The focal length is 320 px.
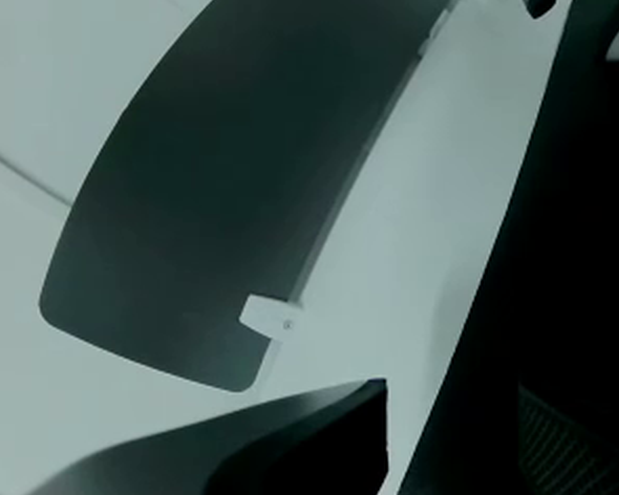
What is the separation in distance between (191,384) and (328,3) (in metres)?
0.574

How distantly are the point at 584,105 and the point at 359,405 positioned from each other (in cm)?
19.7

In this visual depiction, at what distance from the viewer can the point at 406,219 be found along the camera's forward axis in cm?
28.2

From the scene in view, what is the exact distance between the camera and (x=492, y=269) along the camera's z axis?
149 mm

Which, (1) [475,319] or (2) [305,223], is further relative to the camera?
(2) [305,223]

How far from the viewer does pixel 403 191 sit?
305 millimetres

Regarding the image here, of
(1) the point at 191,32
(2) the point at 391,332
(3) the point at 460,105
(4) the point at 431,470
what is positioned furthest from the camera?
(1) the point at 191,32

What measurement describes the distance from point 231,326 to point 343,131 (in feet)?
0.895

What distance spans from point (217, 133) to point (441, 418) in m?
0.350

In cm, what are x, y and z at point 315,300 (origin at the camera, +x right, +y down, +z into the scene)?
(0.6, 6.2, 38.1)

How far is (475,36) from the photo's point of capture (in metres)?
0.327

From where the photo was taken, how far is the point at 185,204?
0.363 m

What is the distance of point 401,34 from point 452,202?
1.126 ft

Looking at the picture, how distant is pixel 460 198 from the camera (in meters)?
0.219

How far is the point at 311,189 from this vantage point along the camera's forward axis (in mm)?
402

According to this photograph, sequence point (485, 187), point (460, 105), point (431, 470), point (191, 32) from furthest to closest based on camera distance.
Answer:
point (191, 32)
point (460, 105)
point (485, 187)
point (431, 470)

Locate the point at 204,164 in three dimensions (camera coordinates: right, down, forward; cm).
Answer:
(-11.7, -8.7, 36.4)

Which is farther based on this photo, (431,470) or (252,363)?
(252,363)

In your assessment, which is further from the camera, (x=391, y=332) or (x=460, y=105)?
(x=460, y=105)

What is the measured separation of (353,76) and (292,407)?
0.421 metres

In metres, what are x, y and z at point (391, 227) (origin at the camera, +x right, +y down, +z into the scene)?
(0.076, -0.019, 0.299)

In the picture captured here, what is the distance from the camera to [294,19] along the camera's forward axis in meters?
0.369

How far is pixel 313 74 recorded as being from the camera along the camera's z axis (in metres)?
0.386
